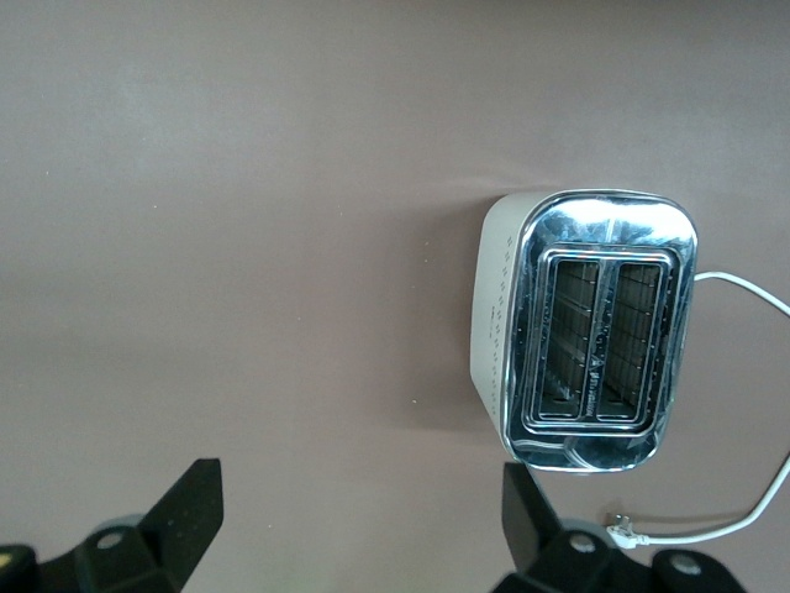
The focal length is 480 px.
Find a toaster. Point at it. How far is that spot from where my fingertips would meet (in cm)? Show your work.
Where the fingertips would meet: at (366, 472), depth ≈ 16.4 cm
Toaster: at (585, 274), depth ≈ 40.9 cm
Ahead = object depth - fingertip depth = 40.9 - 16.4 = 24.5 cm
Right of the fingertips ≈ 17.1 cm
Down from the fingertips ≈ -8.0 cm
Distance = √(ahead² + right² + down²) = √(24.5² + 17.1² + (-8.0)²) = 30.9 cm
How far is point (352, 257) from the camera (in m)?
0.559
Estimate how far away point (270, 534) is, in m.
0.627
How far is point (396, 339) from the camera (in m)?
0.580
